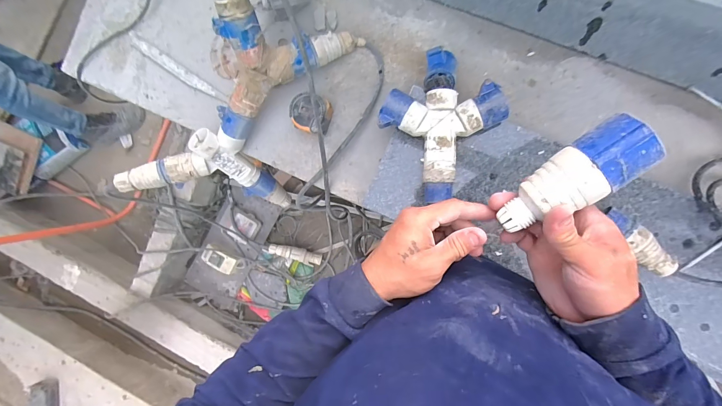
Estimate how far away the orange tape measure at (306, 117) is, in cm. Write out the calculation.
Edge pixels: (289, 113), (332, 113)
Physical size ≈ 7.9 cm
Size in the image = 332 - 289 = 43 px
Focal length ≈ 330 px
Depth = focal length · physical size / size in the image = 330 · 7.9 / 43 = 60.6 cm
